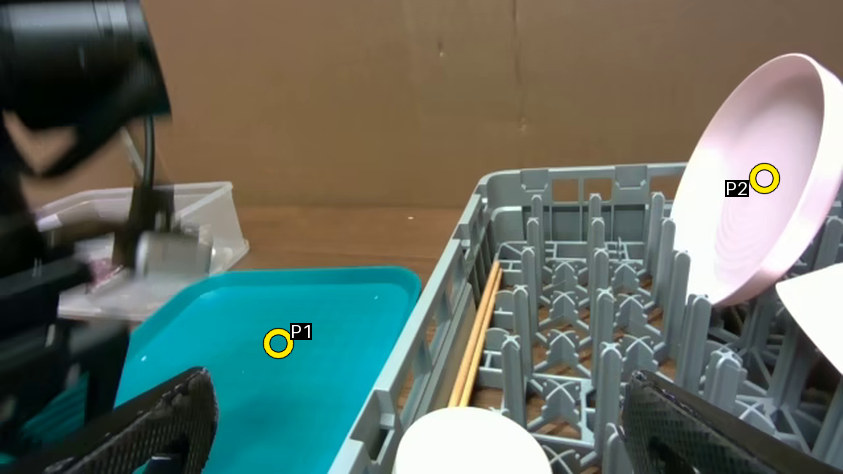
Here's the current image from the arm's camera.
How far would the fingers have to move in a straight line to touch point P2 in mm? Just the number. 331
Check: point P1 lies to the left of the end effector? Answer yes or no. Yes.
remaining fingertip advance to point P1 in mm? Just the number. 264
